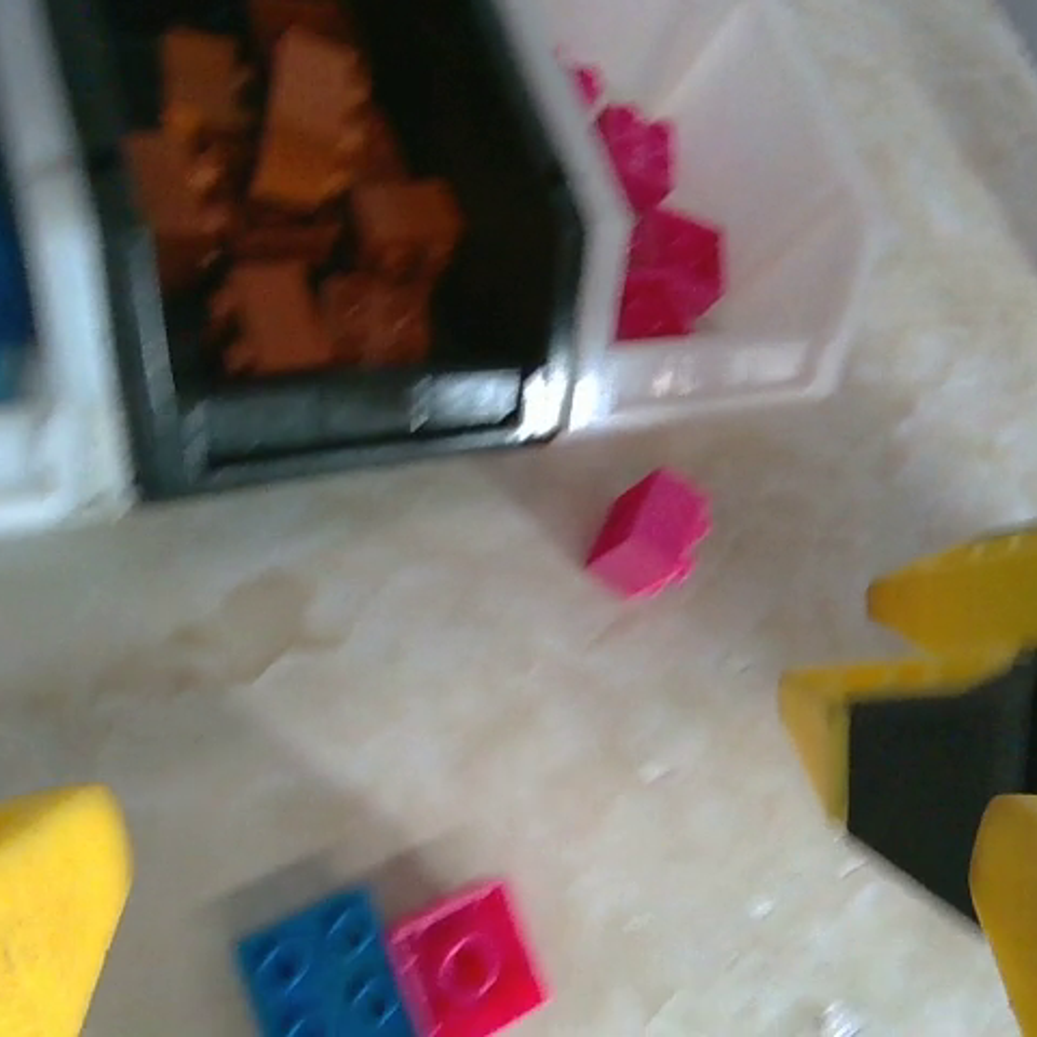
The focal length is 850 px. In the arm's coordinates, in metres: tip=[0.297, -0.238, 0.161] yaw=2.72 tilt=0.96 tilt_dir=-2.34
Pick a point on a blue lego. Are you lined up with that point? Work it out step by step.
Blue lego: pixel (314, 971)
Spot straight below the gripper: (291, 876)
Error right in the image ~ 0.005 m
Error up in the image ~ -0.021 m
Image right, in the arm's axes = (cos(yaw), sin(yaw)) = (cos(2.72), sin(2.72)) = (-0.912, 0.409)
Image up, in the arm's axes = (-sin(yaw), cos(yaw)) = (-0.409, -0.912)
Move = error right * image right + error up * image up = 0.005 * (-0.912, 0.409) + (-0.021) * (-0.409, -0.912) = (0.004, 0.021) m
New position = tip + move = (0.297, -0.238) + (0.004, 0.021) = (0.301, -0.217) m
Length of the move = sqrt(0.004**2 + 0.021**2) = 0.021 m
Lined up (within 0.02 m)? 0.021 >= 0.02, so no
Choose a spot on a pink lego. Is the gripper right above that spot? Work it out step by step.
Pink lego: pixel (651, 534)
Spot straight below the gripper: (291, 876)
Error right in the image ~ 0.088 m
Error up in the image ~ 0.099 m
Image right, in the arm's axes = (cos(yaw), sin(yaw)) = (cos(2.72), sin(2.72)) = (-0.912, 0.409)
Image up, in the arm's axes = (-sin(yaw), cos(yaw)) = (-0.409, -0.912)
Move = error right * image right + error up * image up = 0.088 * (-0.912, 0.409) + 0.099 * (-0.409, -0.912) = (-0.121, -0.054) m
New position = tip + move = (0.297, -0.238) + (-0.121, -0.054) = (0.176, -0.292) m
Length of the move = sqrt((-0.121)**2 + (-0.054)**2) = 0.133 m
Lined up (within 0.02 m)? 0.133 >= 0.02, so no
